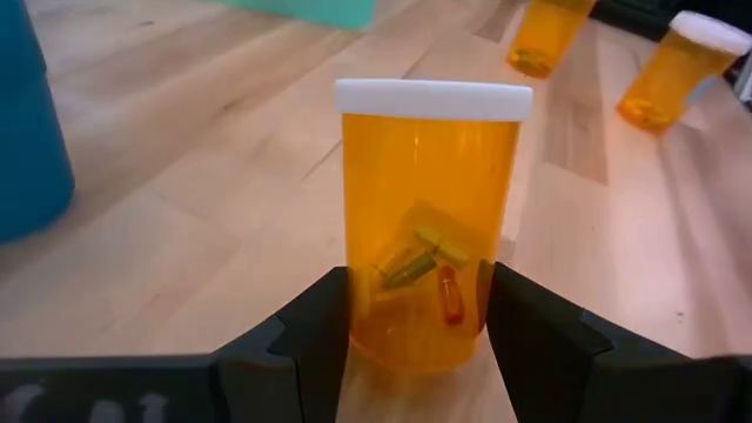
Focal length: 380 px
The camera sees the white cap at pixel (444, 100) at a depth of 7 centimeters.
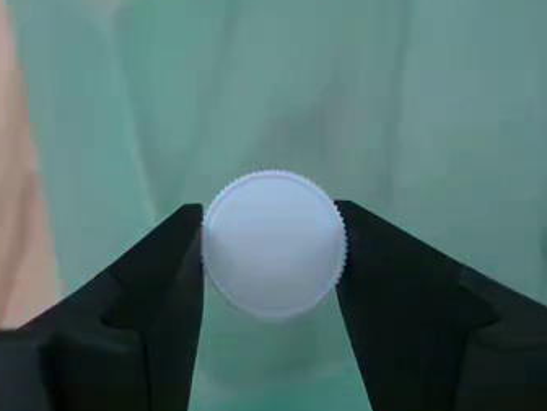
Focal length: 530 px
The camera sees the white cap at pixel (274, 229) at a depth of 10 centimeters.
